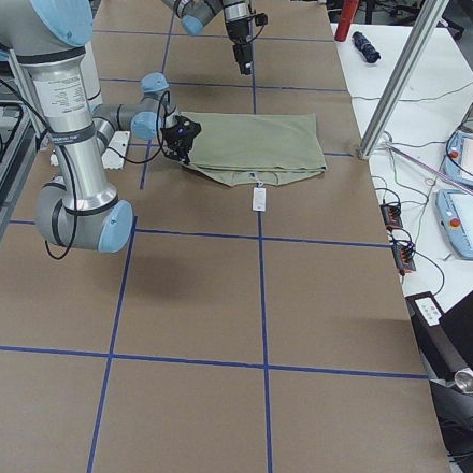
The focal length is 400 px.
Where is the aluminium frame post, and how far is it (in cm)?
(432, 12), 102.3 cm
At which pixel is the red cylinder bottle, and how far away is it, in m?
(349, 8), 1.980 m
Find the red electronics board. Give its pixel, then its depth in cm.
(390, 213), 137.6 cm
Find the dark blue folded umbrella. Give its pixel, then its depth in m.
(361, 42), 2.032 m
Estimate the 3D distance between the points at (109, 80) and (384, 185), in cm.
120.0
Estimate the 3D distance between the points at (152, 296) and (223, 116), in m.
0.82
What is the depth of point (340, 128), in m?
1.54
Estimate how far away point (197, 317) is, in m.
1.08
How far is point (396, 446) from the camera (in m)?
0.90
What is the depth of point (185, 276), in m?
1.15
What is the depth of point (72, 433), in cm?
91.5
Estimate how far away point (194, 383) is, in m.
0.98
